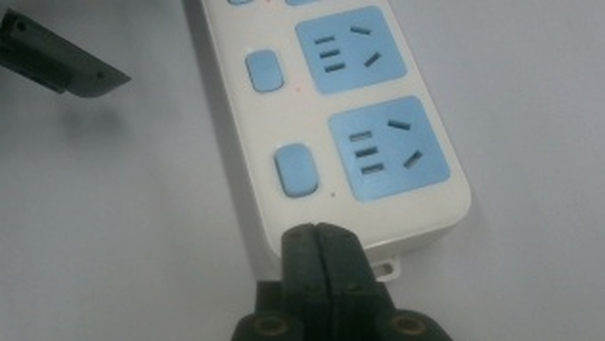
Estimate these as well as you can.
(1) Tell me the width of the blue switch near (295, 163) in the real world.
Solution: The physical width of the blue switch near (295, 163) comes out to 1.2 centimeters.
